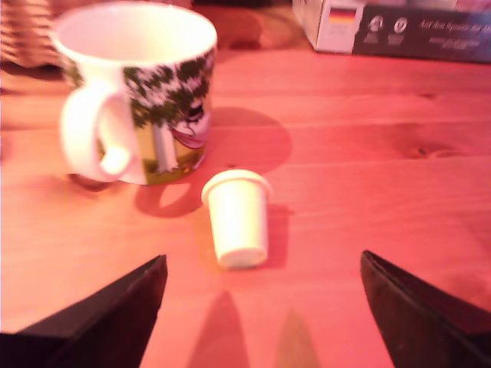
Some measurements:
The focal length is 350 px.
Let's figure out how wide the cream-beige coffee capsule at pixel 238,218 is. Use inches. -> About 1.1 inches.
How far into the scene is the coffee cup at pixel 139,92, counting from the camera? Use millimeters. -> That's 161 millimeters.
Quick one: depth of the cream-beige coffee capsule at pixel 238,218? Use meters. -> Roughly 0.160 meters.
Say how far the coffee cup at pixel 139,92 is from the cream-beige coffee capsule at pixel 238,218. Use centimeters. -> About 7.5 centimeters apart.
